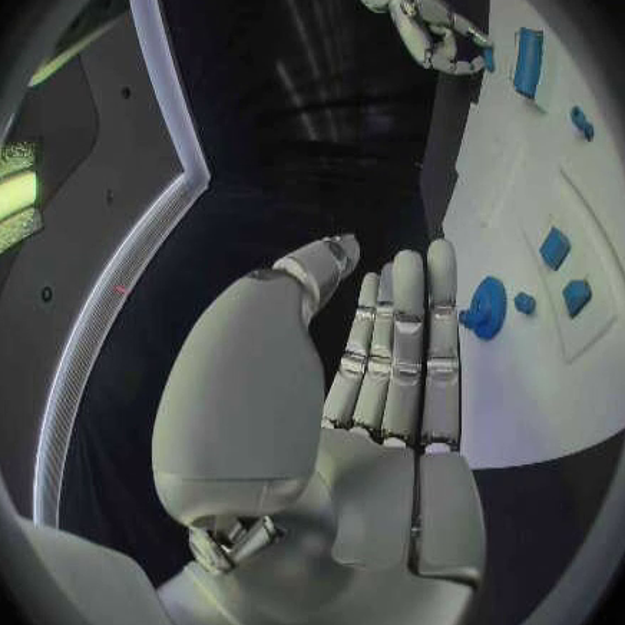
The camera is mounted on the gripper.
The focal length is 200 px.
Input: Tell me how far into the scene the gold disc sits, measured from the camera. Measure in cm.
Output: Not in view.
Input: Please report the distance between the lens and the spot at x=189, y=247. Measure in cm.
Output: 102.1 centimeters.
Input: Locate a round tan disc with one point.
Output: No round tan disc in this image.
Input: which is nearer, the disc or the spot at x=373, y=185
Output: The disc.
